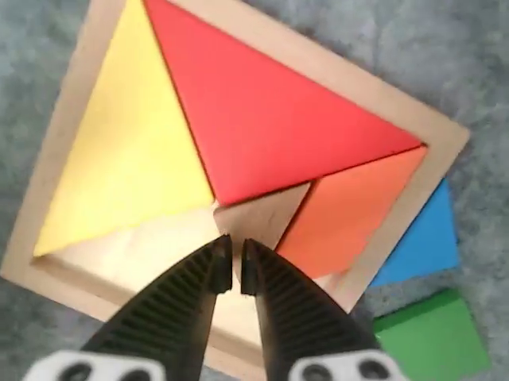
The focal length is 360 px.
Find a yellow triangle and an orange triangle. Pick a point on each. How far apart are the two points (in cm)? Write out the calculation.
Yellow triangle: pixel (127, 166), depth ≈ 11.8 cm
Orange triangle: pixel (350, 214), depth ≈ 12.1 cm
Difference in the image plane ≈ 7.6 cm
Depth difference = 12.1 - 11.8 = 0.3 cm
Straight-line distance = √(difference in the image plane² + depth difference²) = √(7.6² + 0.3²) = 7.6 cm
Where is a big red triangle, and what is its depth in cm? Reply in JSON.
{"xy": [263, 119], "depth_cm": 11.2}
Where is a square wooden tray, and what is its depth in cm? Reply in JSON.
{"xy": [445, 136], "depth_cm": 11.4}
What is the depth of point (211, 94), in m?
0.110
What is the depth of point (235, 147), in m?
0.114
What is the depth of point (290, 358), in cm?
7.8
